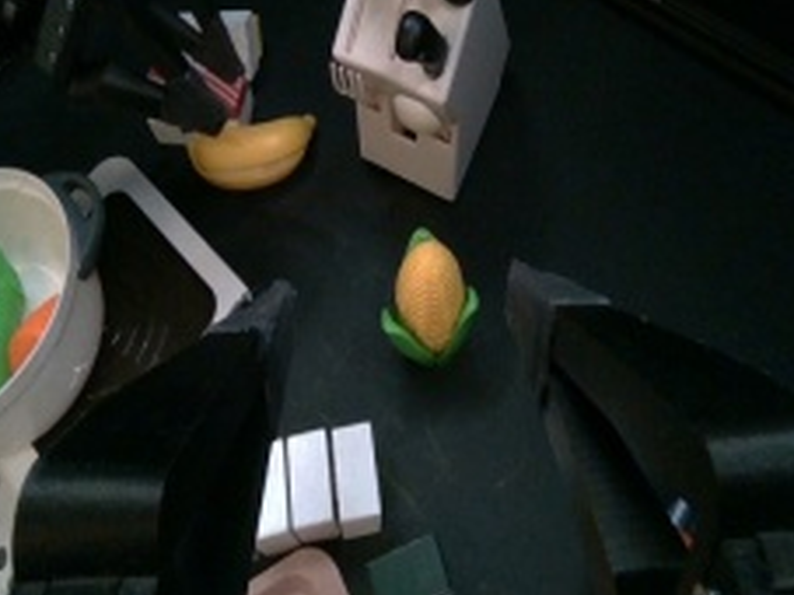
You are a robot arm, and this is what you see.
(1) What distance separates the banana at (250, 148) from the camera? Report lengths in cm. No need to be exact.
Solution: 39 cm
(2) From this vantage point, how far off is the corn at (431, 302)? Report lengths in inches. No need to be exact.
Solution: 12 in
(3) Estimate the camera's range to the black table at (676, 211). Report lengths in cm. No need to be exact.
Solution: 37 cm
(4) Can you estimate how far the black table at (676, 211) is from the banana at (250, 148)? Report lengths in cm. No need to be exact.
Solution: 30 cm
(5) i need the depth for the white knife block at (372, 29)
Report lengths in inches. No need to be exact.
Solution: 12 in
